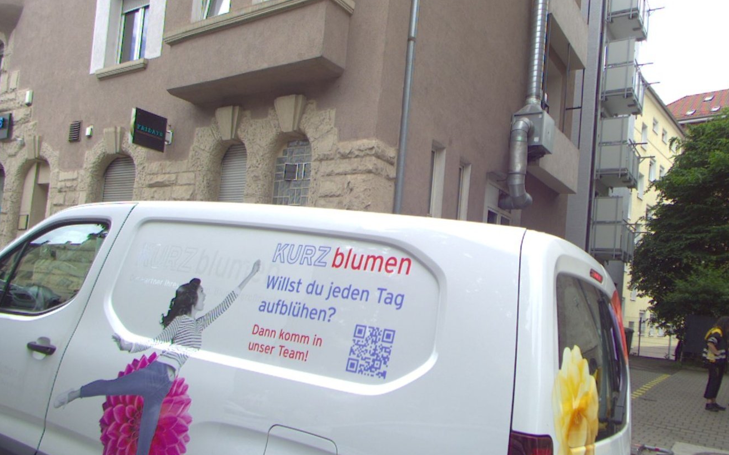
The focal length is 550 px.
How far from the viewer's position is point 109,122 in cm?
1214

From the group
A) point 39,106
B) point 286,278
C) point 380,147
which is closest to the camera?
point 286,278

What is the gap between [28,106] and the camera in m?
14.3

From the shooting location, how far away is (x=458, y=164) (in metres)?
9.66

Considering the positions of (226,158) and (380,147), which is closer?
(380,147)

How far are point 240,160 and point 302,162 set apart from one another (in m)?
1.58

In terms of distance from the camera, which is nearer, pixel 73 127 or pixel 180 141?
pixel 180 141

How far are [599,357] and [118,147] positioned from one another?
11.5m

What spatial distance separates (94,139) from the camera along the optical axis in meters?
12.4

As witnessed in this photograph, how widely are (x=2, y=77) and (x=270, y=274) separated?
54.0ft

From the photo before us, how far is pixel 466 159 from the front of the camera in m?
9.96

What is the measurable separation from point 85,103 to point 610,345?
13.2m

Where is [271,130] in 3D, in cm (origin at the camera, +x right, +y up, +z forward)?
(-146, 147, 910)

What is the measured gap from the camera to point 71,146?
509 inches

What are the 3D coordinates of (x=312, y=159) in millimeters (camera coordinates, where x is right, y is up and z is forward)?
(-761, 966, 8454)

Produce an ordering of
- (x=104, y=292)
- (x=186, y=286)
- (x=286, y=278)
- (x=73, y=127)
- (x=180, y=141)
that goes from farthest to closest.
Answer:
(x=73, y=127)
(x=180, y=141)
(x=104, y=292)
(x=186, y=286)
(x=286, y=278)

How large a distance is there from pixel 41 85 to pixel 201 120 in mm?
6321

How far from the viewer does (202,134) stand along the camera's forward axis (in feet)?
33.4

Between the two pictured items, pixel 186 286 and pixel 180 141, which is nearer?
pixel 186 286

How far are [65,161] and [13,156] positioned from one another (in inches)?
101

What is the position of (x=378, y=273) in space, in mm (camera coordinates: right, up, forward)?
(51, -155, 1873)

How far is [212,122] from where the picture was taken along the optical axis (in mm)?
10083

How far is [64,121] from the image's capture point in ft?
43.4
